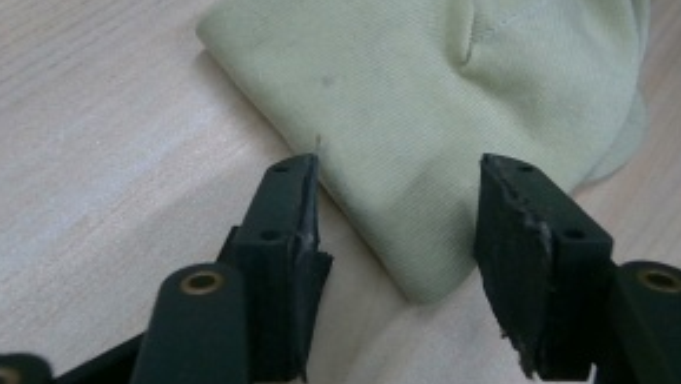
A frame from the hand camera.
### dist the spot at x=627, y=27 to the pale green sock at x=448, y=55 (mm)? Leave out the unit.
59

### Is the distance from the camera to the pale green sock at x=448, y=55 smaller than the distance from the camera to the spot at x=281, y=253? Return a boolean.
false

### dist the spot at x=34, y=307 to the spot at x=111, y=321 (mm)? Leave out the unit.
14

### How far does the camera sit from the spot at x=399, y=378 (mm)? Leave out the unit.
109

